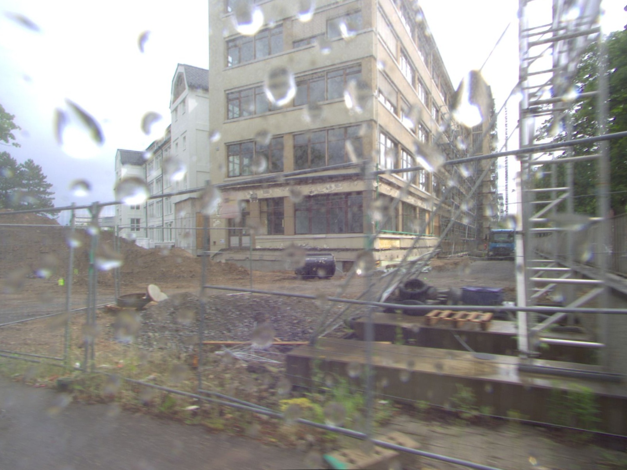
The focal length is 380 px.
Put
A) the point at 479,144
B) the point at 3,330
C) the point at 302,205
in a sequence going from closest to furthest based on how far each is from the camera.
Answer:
the point at 479,144, the point at 3,330, the point at 302,205

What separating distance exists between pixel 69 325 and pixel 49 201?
76.5 m

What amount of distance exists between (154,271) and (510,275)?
1824 centimetres

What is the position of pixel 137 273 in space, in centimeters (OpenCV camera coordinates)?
(-775, 164, 1712)

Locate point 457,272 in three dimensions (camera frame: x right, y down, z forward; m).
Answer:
(8.46, 2.09, 22.30)

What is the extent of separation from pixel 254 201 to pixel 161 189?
46.5m

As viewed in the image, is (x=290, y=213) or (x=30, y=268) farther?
(x=290, y=213)

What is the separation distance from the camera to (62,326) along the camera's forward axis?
24.9 feet

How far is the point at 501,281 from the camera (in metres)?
16.6

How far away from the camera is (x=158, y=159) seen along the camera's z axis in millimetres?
70361

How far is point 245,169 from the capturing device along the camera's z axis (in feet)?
109

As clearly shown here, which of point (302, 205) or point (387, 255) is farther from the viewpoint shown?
point (302, 205)

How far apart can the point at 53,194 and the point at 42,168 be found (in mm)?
4858

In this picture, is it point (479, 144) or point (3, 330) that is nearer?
point (479, 144)

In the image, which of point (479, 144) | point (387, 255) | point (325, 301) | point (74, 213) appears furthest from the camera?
point (387, 255)

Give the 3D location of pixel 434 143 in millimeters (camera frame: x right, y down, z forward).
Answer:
(1164, -845, 3693)

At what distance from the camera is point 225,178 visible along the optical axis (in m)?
29.3

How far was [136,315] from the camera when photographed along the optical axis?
8046 mm

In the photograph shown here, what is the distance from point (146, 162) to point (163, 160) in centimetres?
1405

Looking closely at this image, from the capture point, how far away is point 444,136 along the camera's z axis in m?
3.65

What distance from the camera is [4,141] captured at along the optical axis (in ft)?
67.7

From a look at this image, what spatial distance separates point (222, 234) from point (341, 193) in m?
10.2

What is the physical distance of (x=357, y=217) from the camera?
3678 cm
